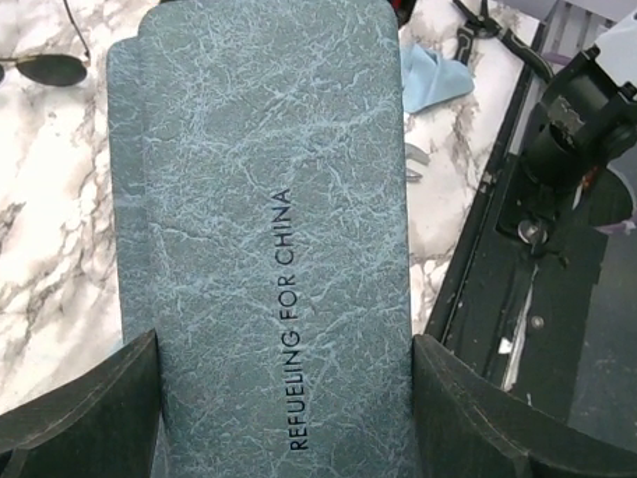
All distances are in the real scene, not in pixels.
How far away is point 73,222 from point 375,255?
1.396 ft

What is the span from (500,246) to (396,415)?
0.445 m

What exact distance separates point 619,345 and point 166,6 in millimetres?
518

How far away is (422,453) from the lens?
0.395ft

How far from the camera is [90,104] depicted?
562mm

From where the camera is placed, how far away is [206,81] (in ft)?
0.457

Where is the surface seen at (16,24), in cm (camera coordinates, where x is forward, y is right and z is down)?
(60.0, -32.7, -23.1)

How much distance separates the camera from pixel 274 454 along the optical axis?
13.5 centimetres

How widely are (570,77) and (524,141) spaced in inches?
5.20

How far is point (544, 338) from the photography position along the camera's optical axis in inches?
19.81

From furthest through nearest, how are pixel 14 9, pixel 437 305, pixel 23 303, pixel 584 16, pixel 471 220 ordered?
pixel 584 16, pixel 14 9, pixel 471 220, pixel 437 305, pixel 23 303

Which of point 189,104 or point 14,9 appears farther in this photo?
point 14,9

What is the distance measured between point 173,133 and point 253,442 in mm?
80

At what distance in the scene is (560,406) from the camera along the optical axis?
1.547 feet

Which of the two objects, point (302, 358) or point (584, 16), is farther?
point (584, 16)

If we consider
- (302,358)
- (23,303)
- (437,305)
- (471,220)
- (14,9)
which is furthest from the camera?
(14,9)

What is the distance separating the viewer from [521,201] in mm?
576

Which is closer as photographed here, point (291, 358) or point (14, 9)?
point (291, 358)

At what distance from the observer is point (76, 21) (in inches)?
24.26

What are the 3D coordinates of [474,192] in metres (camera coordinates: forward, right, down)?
(0.583, 0.164, -0.049)

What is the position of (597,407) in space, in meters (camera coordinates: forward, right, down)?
(0.476, 0.248, 0.150)

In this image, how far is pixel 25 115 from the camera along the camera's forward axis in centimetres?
54.2

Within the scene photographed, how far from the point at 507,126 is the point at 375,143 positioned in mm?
549
